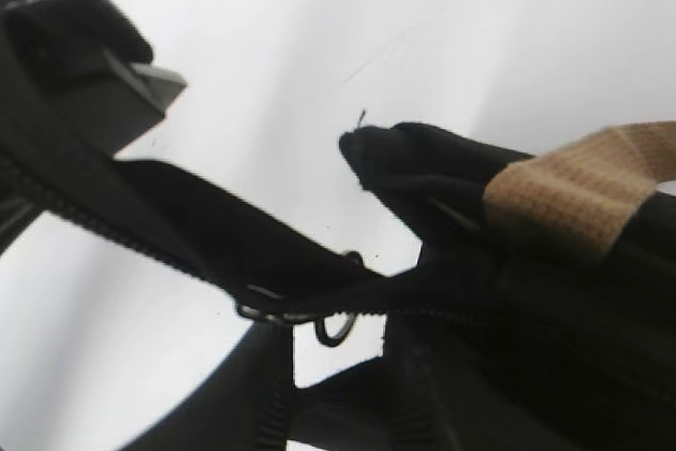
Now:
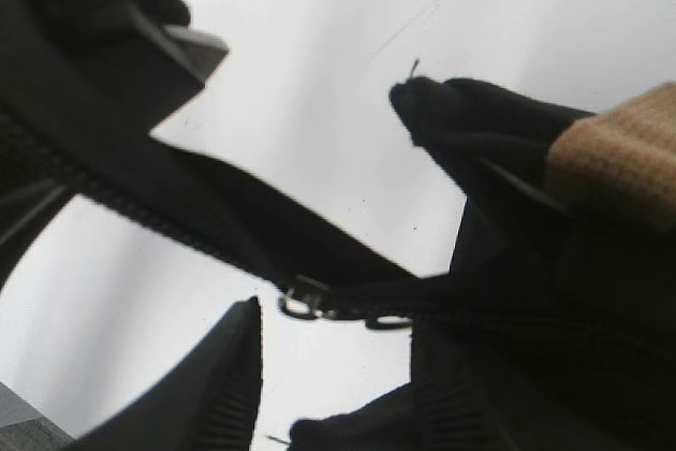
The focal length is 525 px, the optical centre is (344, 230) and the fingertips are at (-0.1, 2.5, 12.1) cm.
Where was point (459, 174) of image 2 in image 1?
[408, 216]
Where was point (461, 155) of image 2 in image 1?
[409, 197]
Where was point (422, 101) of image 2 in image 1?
[369, 149]
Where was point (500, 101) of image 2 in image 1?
[449, 144]
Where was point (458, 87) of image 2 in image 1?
[407, 130]
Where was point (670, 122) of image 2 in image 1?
[602, 166]
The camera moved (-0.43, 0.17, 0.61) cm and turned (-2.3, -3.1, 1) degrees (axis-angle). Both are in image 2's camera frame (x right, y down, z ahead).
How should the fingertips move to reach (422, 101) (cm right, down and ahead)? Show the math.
Match in image 1: (369, 149)
Lens distortion: small
With the camera's turn undone = (369, 149) rotated by (2.3, 3.1, -1) degrees = (396, 126)
Parallax in x = 396 − 422 = -26 px
Pixels from centre = 396 − 344 = 52 px
Depth = (focal length × move right − pixels from centre × move ahead) / parallax = (525 × (-0.43) − 52 × 0.61) / (-26) = (-225.75 − 31.72) / (-26) = -257.47 / (-26) = 9.9 cm
Right of the camera = (x − centre x) × depth / focal length = (422 − 344) × 9.9 / 525 = 1.5 cm
Down from the camera = (y − centre y) × depth / focal length = (101 − 230) × 9.9 / 525 = -2.4 cm
From the fingertips = (right, down, depth) − fingertips = (1.5, -2.4, 9.9) − (-0.1, 2.5, 12.1) = (1.6, -4.9, -2.2) cm
Is that point where the fingertips would close? no
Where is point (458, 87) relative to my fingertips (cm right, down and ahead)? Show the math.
Match in image 1: (407, 130)
Lens distortion: small
With the camera's turn undone = (407, 130) rotated by (2.3, 3.1, -1) degrees = (435, 106)
Parallax in x = 435 − 458 = -23 px
Pixels from centre = 435 − 344 = 91 px
Depth = (focal length × move right − pixels from centre × move ahead) / parallax = (525 × (-0.43) − 91 × 0.61) / (-23) = (-225.75 − 55.51) / (-23) = -281.26 / (-23) = 12.2 cm
Right of the camera = (x − centre x) × depth / focal length = (458 − 344) × 12.2 / 525 = 2.6 cm
Down from the camera = (y − centre y) × depth / focal length = (87 − 230) × 12.2 / 525 = -3.3 cm
From the fingertips = (right, down, depth) − fingertips = (2.6, -3.3, 12.2) − (-0.1, 2.5, 12.1) = (2.7, -5.8, 0.1) cm
Is that point where the fingertips would close? no
